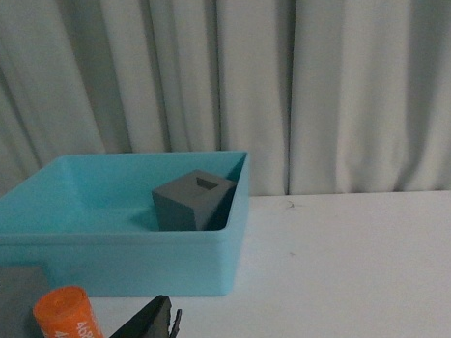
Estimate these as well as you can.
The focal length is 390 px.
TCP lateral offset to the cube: left: 12 cm
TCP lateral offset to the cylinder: left: 21 cm
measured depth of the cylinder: 35 cm
